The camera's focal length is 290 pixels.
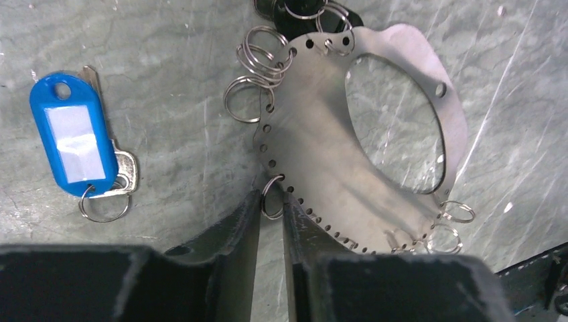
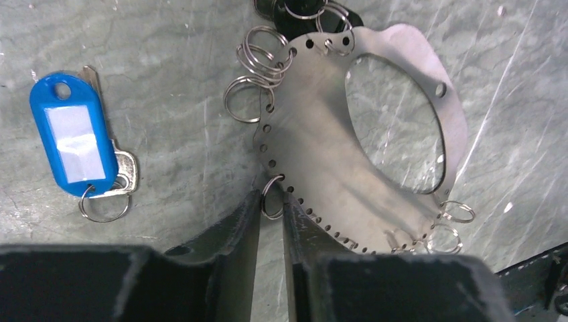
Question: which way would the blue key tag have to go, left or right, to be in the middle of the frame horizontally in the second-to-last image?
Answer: right

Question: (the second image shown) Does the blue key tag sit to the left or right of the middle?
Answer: left

